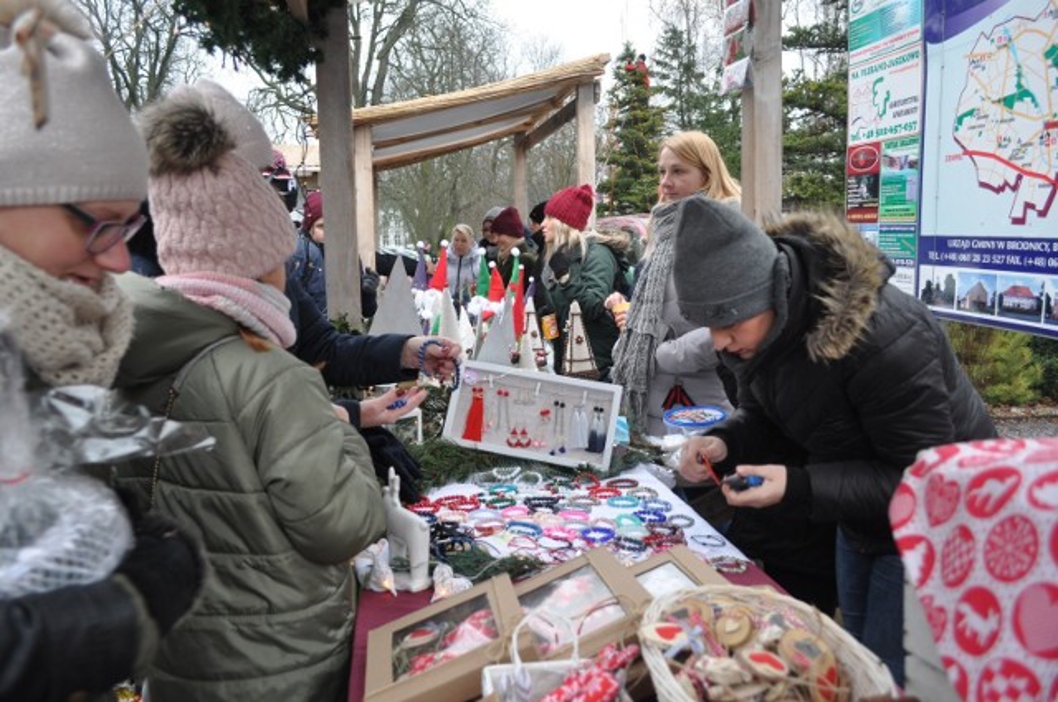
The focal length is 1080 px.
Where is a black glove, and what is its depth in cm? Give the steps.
Pixel: (164, 569)
Opposite edges: (152, 512), (174, 623)
Size in the image = √((174 − 152)² + (623 − 512)²) = 113 px
Real size ≈ 13.1 cm
Distance from the camera = focal length × real size / size in the image = 1080 × 13.1 / 113 = 125.2 cm
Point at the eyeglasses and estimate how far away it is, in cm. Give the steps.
Pixel: (106, 230)
Opposite edges: (63, 208), (141, 228)
Size in the image = √((141 − 63)² + (228 − 208)²) = 81 px
Real size ≈ 9.5 cm
Distance from the camera = focal length × real size / size in the image = 1080 × 9.5 / 81 = 126.7 cm
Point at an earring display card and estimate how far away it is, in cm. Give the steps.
Pixel: (534, 415)
Opposite edges: (448, 403), (615, 428)
Size in the image = √((615 − 448)² + (428 − 403)²) = 169 px
Real size ≈ 43.6 cm
Distance from the camera = focal length × real size / size in the image = 1080 × 43.6 / 169 = 278.6 cm
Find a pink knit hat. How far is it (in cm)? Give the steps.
Pixel: (212, 187)
Opposite edges: (181, 88), (242, 276)
Size in the image = √((242 − 181)² + (276 − 88)²) = 198 px
Real size ≈ 29.2 cm
Distance from the camera = focal length × real size / size in the image = 1080 × 29.2 / 198 = 159.3 cm
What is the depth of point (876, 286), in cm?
174.7
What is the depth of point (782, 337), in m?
1.787
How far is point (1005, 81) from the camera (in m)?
2.507
